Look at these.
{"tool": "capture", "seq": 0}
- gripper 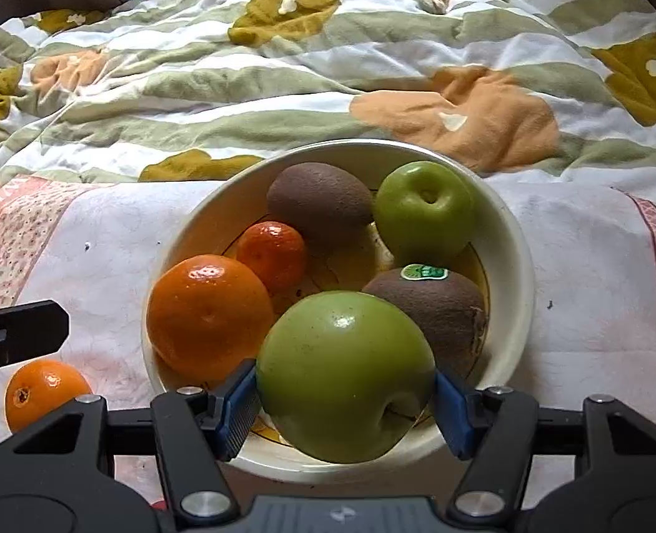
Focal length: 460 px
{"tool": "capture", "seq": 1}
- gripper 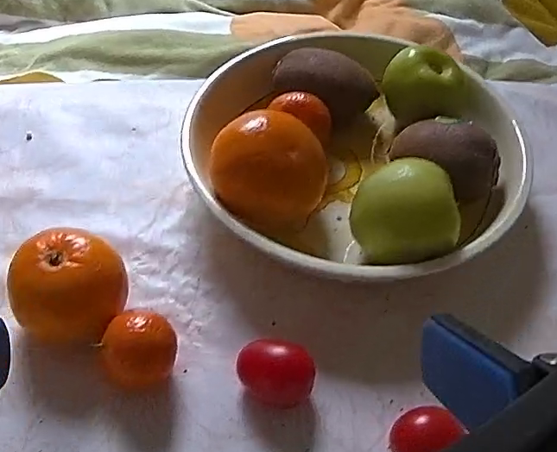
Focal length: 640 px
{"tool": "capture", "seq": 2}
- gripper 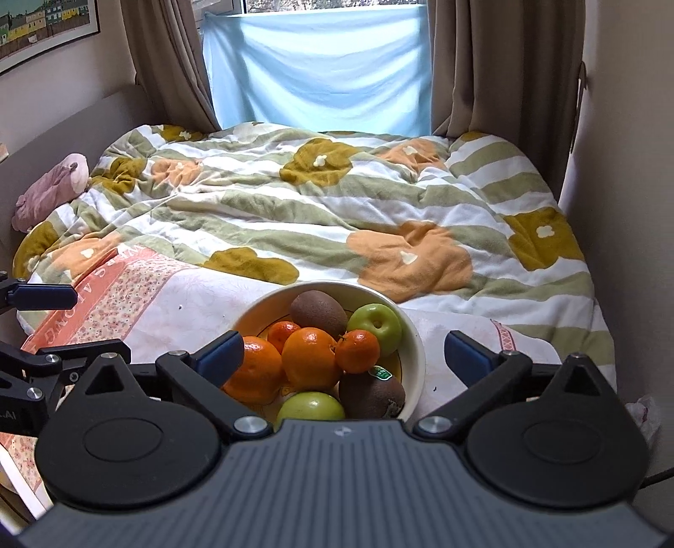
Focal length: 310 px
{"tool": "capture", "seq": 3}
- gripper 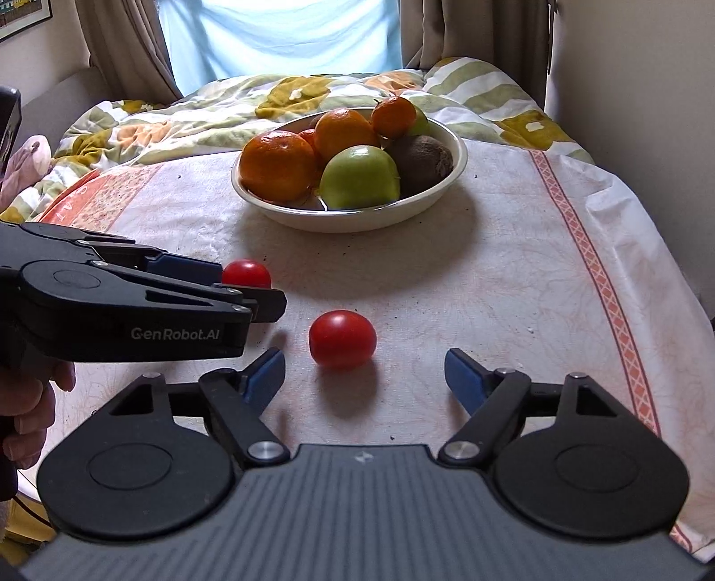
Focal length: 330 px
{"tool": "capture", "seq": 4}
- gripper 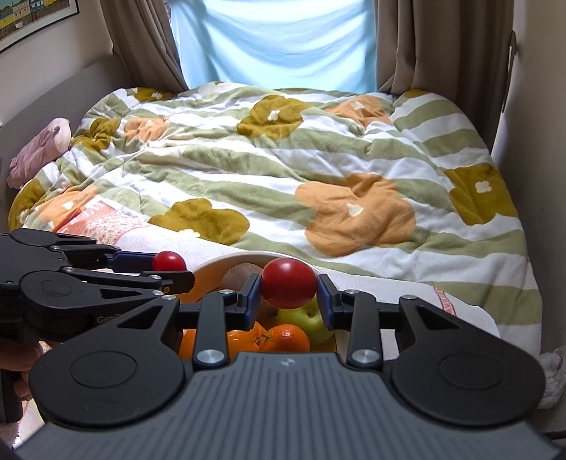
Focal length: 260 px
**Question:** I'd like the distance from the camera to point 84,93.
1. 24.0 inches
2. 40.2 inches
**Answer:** 2

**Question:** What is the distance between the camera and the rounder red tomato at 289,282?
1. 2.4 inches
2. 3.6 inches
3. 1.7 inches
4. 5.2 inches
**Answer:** 4

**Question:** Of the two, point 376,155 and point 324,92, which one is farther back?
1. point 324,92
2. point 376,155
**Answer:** 1

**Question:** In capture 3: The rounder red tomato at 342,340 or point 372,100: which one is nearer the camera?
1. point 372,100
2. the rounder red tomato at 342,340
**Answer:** 2

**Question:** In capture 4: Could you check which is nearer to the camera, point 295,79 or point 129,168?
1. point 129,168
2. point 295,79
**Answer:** 1

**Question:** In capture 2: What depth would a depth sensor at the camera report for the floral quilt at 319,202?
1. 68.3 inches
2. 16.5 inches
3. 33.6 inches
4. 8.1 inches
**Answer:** 3

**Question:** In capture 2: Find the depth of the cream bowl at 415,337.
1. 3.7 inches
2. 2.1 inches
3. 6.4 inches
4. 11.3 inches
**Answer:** 4

